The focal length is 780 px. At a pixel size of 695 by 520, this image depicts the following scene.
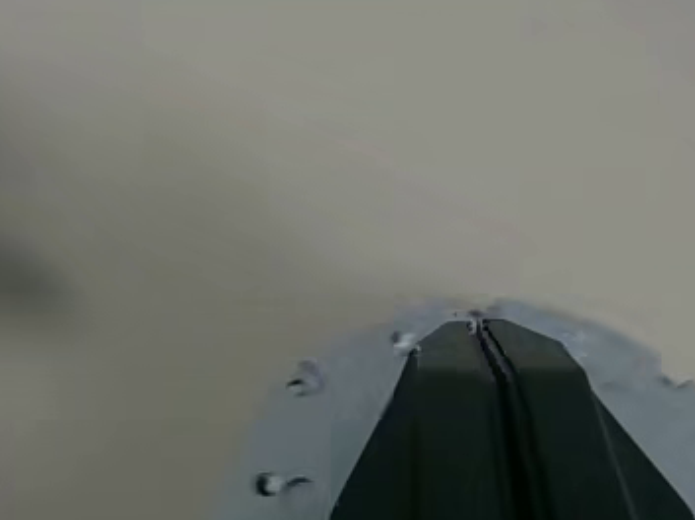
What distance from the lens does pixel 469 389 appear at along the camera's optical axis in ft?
0.233

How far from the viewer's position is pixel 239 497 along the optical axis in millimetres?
92

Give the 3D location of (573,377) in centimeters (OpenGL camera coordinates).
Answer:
(2.1, -1.1, -7.1)

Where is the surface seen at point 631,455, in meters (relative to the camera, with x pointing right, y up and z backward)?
(0.025, -0.017, -0.066)

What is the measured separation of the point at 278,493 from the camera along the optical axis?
90 mm

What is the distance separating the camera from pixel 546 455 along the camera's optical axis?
64 mm

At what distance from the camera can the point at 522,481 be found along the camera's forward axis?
0.065m

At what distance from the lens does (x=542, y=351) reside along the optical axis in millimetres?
78

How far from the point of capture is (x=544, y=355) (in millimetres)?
76

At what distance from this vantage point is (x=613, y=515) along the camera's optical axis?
2.36 inches

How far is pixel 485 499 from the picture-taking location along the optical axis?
6.2 centimetres
